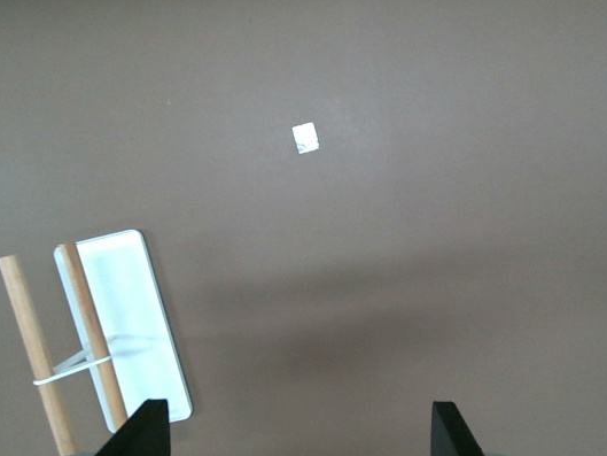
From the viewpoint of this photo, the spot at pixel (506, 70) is 50 cm away.
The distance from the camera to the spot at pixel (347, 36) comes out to 50 cm.
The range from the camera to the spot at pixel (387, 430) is 54 cm.
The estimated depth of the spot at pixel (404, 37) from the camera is 50 cm.
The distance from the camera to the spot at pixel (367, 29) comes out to 50 cm.
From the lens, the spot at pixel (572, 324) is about 51 cm away.
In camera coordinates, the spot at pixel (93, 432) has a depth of 57 cm.
